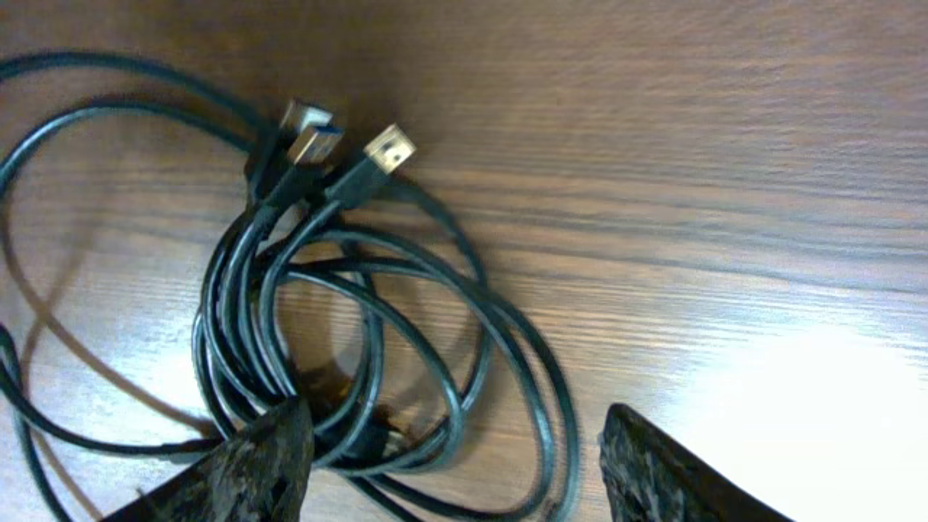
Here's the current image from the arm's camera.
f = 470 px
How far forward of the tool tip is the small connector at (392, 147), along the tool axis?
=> 3.3 inches
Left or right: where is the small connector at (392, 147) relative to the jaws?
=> Left
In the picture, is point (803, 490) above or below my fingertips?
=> Below
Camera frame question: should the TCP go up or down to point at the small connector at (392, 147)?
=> Up
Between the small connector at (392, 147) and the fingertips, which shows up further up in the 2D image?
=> The small connector at (392, 147)
